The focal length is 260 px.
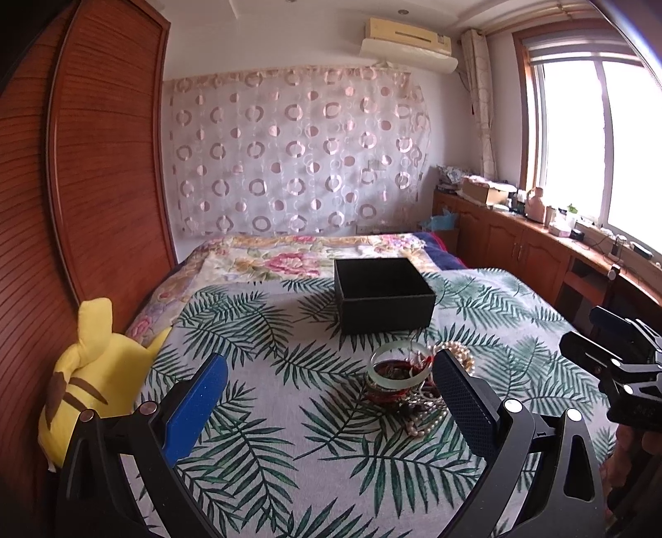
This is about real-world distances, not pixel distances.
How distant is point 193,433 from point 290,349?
0.246 meters

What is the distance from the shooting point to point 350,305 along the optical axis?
0.313m

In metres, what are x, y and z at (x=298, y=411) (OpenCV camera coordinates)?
(-0.032, 0.131, 0.232)

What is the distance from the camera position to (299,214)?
213.6 cm

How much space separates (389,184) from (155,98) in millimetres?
1905

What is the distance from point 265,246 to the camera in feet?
4.641

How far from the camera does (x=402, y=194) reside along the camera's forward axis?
83.97 inches

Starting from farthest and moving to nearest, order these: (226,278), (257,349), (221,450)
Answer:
(226,278) → (257,349) → (221,450)

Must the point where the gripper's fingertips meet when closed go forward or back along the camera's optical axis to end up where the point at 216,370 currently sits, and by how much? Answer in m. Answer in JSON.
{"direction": "back", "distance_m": 0.032}

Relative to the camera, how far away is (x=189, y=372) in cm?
26.9

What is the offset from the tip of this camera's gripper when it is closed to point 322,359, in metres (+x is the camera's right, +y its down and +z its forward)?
(-0.009, 0.060, 0.168)

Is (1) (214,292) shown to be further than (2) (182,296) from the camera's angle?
No

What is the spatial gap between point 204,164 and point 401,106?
176.0 cm

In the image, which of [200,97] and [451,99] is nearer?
[200,97]

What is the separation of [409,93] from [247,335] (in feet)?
7.742

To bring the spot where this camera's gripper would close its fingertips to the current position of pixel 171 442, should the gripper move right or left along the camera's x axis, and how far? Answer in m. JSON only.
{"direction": "left", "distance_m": 0.049}

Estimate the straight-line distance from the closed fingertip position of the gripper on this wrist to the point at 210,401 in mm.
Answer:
66

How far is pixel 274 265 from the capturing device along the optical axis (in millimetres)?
1196

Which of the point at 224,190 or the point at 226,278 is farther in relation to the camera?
the point at 224,190

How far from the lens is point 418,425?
8.32 inches

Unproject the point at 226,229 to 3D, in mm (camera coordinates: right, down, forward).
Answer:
(-920, -458, 2089)

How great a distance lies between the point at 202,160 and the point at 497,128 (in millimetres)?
2564

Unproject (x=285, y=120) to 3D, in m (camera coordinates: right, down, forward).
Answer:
(-0.368, -1.306, 1.746)

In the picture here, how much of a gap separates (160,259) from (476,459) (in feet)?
4.497

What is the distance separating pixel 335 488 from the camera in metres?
0.159

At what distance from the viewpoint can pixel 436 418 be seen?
0.214 metres

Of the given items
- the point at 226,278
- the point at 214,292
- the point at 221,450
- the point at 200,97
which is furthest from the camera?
the point at 200,97
